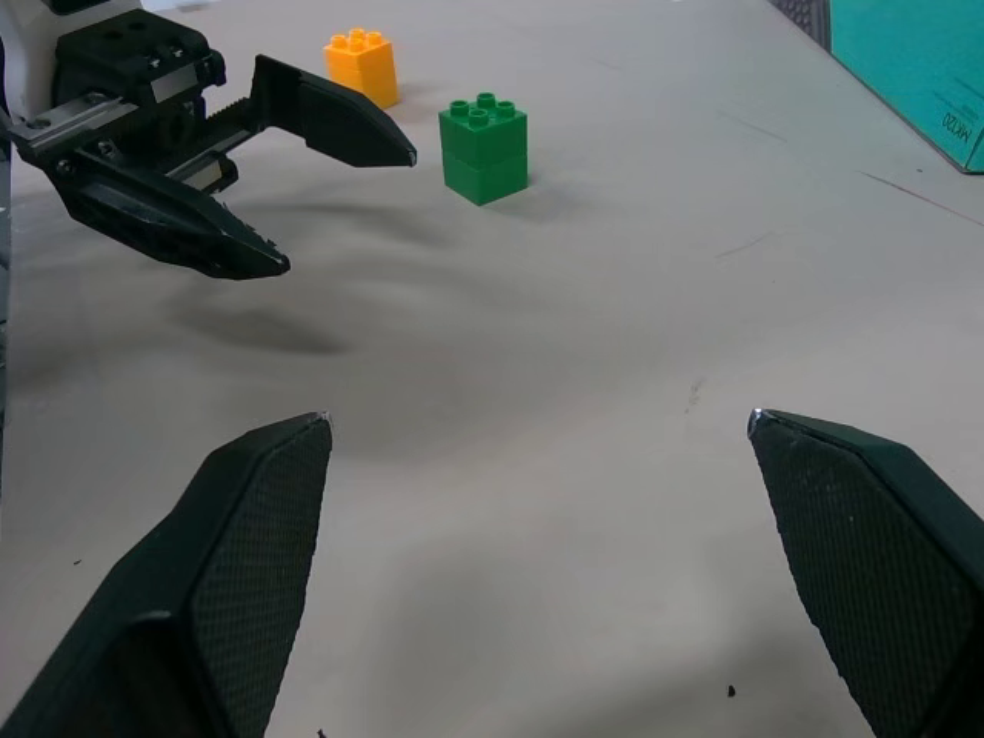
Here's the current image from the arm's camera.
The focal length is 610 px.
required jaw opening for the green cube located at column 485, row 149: 1.6 inches
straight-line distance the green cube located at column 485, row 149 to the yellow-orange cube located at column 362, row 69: 5.2 inches
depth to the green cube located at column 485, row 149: 10.8 inches
